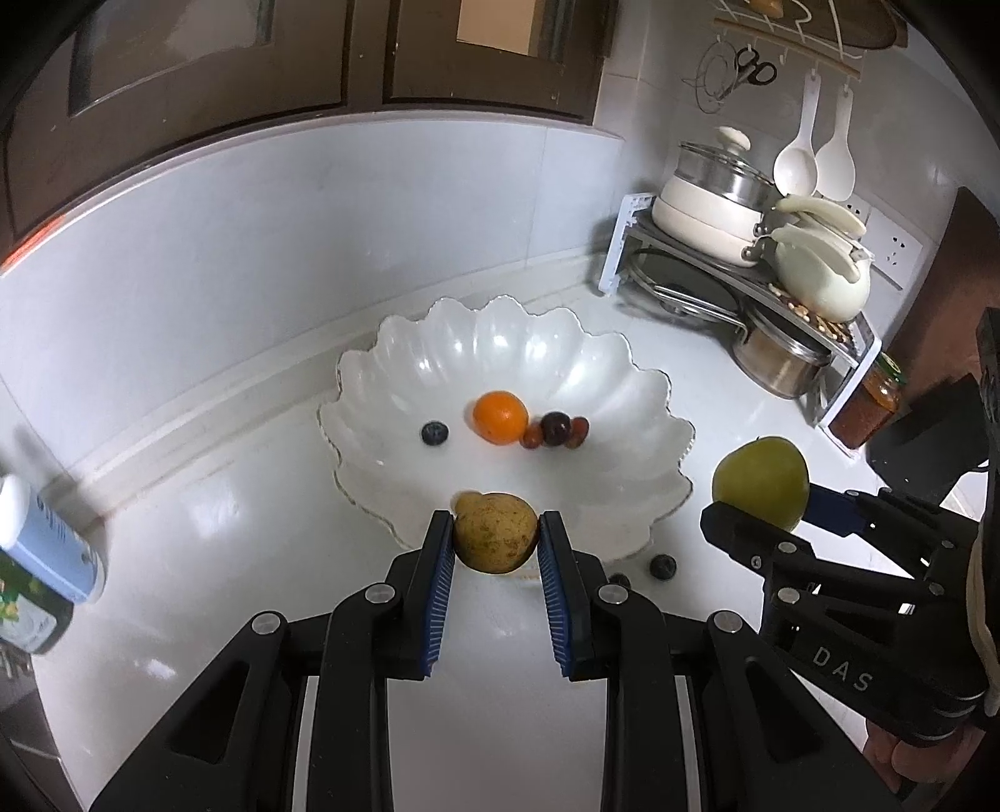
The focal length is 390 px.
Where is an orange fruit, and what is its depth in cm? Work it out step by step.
Pixel: (498, 413)
Edge pixels: (475, 402), (524, 431)
Apparent size = √((524 − 475)² + (431 − 402)²) = 57 px
Actual size ≈ 4.5 cm
Depth = focal length × actual size ÷ apparent size = 390 × 4.5 ÷ 57 = 30.8 cm
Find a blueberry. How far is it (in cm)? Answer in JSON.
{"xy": [435, 432], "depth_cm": 31.1}
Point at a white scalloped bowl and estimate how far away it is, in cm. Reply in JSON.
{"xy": [425, 370], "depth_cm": 34.9}
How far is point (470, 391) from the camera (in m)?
0.365
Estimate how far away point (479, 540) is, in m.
0.107
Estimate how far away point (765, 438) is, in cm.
13.4
